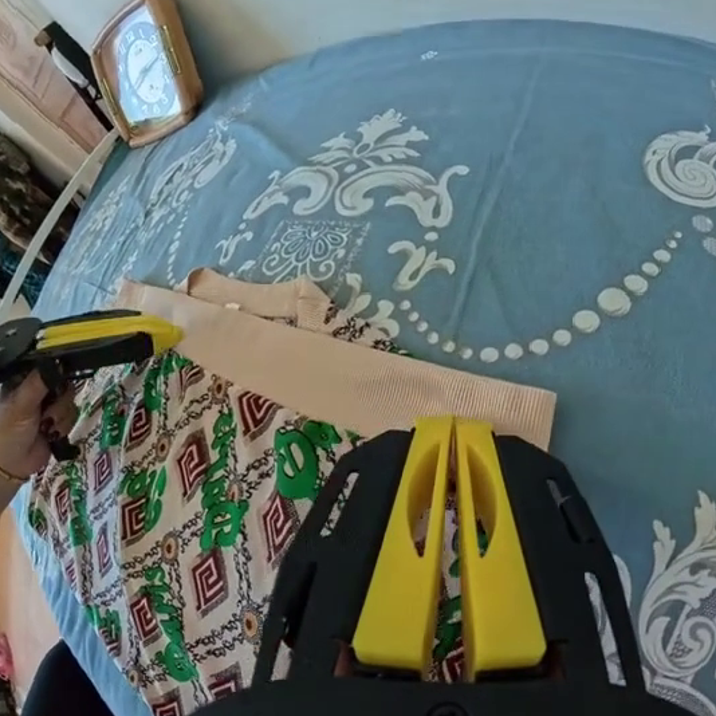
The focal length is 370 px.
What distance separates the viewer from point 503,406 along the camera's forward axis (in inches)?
8.27

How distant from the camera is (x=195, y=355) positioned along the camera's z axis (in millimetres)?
392

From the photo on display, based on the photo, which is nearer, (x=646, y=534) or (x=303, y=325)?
(x=646, y=534)

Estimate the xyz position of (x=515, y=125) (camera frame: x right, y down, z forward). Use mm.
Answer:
(149, -255, 343)

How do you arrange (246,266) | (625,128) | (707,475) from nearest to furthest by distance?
(707,475) → (625,128) → (246,266)

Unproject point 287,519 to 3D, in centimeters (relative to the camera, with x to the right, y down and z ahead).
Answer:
(-5.4, 11.1, 25.1)

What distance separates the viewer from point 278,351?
32.9 centimetres

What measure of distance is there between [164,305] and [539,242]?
17.16 inches

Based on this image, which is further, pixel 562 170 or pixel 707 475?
pixel 562 170

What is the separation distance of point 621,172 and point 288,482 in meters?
0.377

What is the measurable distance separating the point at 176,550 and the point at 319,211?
0.368 meters

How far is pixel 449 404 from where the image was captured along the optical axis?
0.231 metres

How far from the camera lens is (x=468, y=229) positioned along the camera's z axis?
1.006 ft

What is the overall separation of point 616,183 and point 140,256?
693 millimetres

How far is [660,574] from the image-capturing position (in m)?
0.136

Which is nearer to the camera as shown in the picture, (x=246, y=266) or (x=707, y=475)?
(x=707, y=475)

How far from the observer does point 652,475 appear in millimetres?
163

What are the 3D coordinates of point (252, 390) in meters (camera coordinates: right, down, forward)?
(-0.091, 0.026, 0.324)

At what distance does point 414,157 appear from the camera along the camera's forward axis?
382mm

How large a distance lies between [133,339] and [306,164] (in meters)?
0.292

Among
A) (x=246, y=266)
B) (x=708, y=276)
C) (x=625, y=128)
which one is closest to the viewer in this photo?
(x=708, y=276)

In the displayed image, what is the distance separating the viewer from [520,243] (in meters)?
0.278

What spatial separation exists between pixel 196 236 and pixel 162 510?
14.80 inches
